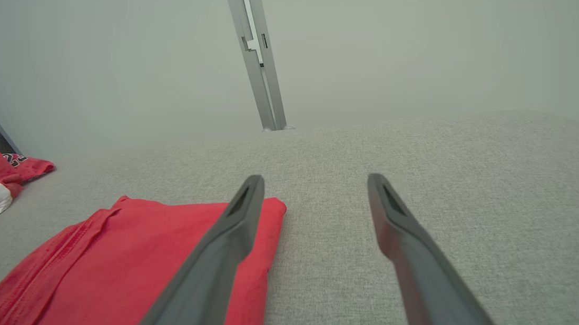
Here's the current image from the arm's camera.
Input: Which one's further back, the garment at [127, 267] or point [187, 41]? Format: JSON
Output: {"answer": "point [187, 41]"}
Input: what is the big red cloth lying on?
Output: a light grey textured surface
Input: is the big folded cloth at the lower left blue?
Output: no, it's red
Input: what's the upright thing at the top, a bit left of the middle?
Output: a grey metal post or rail
